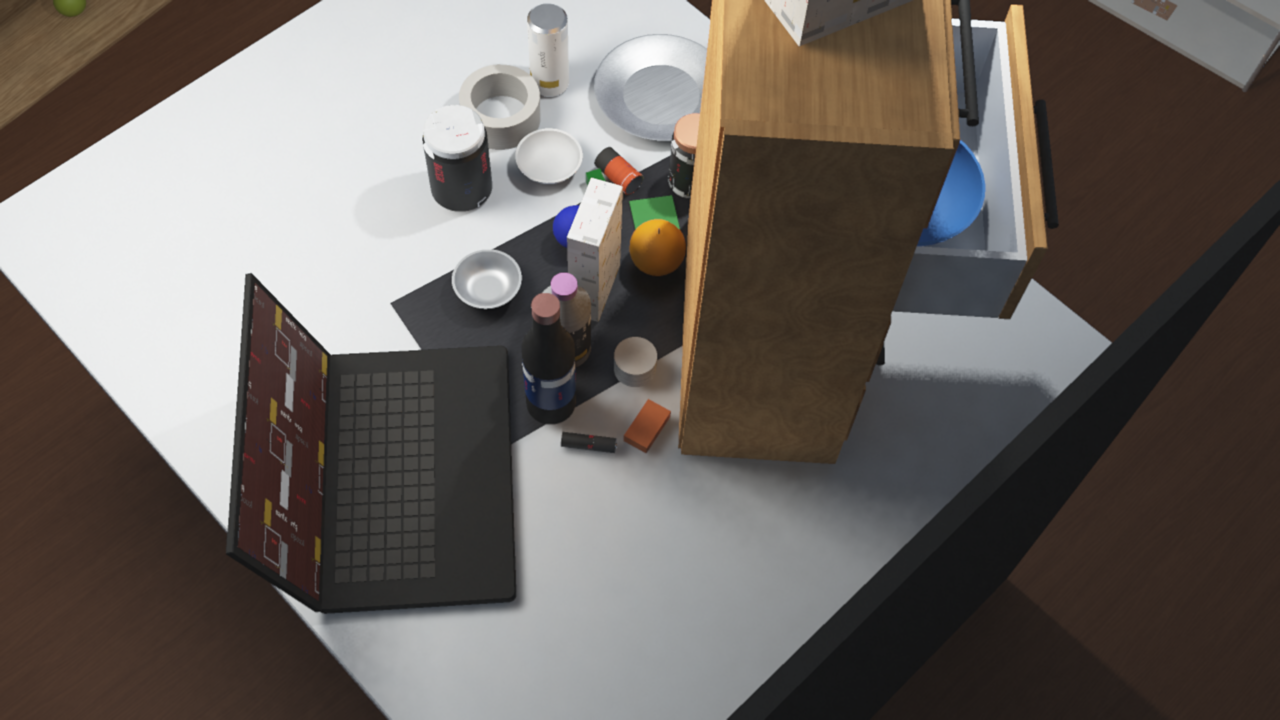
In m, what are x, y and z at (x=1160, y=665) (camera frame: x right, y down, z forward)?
(0.868, 0.510, 2.332)

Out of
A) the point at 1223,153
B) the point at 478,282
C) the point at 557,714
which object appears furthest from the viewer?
the point at 1223,153

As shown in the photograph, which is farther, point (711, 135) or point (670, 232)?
point (670, 232)

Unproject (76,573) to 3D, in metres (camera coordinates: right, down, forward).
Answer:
(-0.947, 0.359, 2.350)

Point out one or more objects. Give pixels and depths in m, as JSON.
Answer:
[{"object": "battery", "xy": [618, 170], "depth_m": 1.822}, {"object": "laptop", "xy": [370, 469], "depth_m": 1.630}]

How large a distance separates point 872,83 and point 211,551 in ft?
5.338

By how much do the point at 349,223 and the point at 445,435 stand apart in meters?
0.340

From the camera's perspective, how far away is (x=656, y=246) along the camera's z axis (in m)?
1.730

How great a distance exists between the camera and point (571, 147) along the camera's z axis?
186.1cm

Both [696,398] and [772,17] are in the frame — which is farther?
[696,398]

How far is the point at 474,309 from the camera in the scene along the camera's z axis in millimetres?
1751

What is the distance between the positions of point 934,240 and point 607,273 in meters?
0.459

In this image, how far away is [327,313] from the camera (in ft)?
5.722

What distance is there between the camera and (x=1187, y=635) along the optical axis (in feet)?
7.738

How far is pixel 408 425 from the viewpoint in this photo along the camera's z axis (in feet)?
5.439

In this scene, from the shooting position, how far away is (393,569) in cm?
157.2

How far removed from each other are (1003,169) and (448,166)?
692 mm

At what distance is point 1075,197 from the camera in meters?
2.784
